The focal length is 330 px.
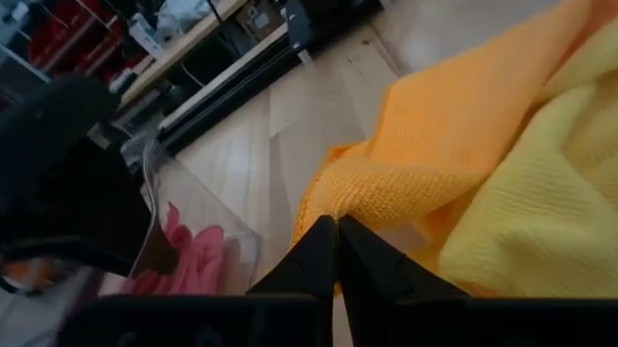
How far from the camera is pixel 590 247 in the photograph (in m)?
0.088

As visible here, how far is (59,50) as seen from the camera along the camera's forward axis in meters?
3.783

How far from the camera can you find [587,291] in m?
0.089

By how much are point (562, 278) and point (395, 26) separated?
0.285m

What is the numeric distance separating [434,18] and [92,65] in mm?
4682

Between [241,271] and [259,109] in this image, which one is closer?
[241,271]

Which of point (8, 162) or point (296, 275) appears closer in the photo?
point (296, 275)

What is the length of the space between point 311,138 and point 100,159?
166 millimetres

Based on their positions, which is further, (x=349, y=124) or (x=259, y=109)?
(x=259, y=109)

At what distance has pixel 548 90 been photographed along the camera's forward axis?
0.431ft

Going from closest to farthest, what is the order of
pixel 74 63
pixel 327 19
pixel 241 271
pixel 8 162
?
pixel 8 162 → pixel 241 271 → pixel 327 19 → pixel 74 63

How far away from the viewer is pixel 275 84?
0.410 m

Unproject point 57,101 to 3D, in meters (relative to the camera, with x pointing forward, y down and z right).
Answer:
(0.118, -0.026, -0.091)

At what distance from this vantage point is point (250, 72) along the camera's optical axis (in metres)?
0.454

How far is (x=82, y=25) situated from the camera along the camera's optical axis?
12.155 feet

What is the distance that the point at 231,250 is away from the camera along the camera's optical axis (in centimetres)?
25.3

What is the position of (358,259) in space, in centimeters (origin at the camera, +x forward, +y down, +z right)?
(7.7, 2.0, 1.2)

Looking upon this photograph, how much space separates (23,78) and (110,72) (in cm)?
92.3

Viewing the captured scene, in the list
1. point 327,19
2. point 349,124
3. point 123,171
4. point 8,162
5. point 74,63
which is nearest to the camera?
point 8,162

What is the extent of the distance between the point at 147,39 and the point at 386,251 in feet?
6.725

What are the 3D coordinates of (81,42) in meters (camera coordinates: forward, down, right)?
(3.785, -1.515, -2.622)

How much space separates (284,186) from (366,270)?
20.1 centimetres

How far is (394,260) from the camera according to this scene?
0.072m
